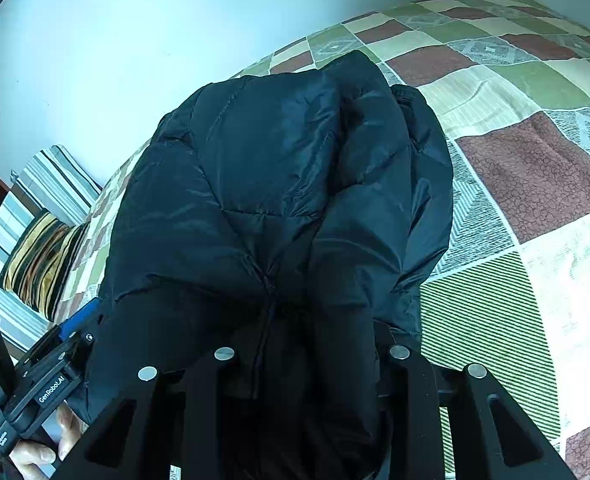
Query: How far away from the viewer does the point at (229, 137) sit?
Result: It's 5 in away.
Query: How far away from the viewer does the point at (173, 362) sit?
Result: It's 4 in away.
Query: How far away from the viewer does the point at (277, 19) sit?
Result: It's 21 in away.
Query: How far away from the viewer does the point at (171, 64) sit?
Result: It's 25 in away.
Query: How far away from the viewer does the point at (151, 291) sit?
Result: It's 4 in away.
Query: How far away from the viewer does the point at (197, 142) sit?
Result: It's 6 in away.
